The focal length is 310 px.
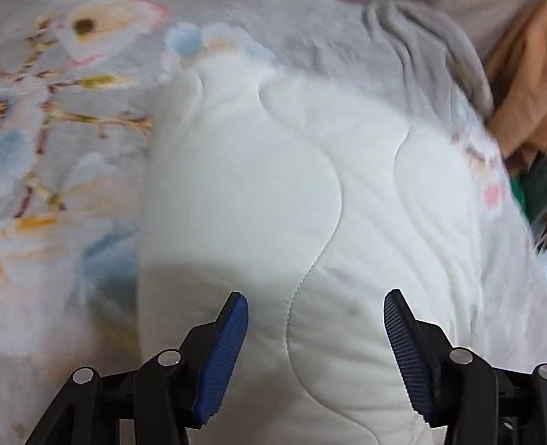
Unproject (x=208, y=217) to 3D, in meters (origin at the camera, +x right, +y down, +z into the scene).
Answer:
(-0.032, -0.002, 0.152)

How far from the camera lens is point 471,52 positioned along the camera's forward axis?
1.594 ft

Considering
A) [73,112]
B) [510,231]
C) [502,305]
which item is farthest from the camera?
[510,231]

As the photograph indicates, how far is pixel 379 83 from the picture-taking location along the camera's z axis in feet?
1.532

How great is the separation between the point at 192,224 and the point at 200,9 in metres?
0.403

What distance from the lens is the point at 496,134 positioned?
1.879ft

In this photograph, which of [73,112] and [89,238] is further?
[73,112]

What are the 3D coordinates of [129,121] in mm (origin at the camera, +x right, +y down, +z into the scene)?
(-159, -106, 305)

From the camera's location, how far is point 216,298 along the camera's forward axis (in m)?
0.138

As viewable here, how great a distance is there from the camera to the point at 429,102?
49.3 centimetres

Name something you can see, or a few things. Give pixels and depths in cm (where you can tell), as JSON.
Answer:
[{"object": "grey floral fleece blanket", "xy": [10, 128]}, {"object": "orange cloth", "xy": [543, 77], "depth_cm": 43.4}]

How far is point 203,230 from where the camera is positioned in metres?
0.150

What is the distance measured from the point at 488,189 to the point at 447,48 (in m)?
0.301

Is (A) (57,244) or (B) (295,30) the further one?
(B) (295,30)

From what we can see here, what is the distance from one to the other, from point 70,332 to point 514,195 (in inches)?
38.20

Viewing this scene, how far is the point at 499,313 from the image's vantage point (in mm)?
324

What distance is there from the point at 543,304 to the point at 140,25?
0.748 meters

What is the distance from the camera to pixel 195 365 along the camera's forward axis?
0.259ft
